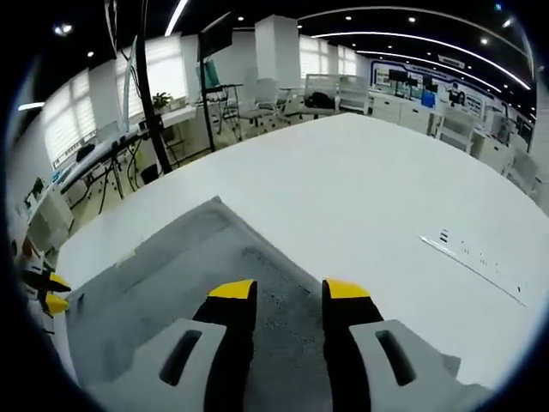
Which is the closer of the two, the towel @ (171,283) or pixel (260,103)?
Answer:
The towel @ (171,283)
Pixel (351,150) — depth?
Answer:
1.3 ft
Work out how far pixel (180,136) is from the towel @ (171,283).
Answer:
9.8 ft
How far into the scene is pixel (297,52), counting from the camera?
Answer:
10.5 ft
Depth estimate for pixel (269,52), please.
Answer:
9.7 ft
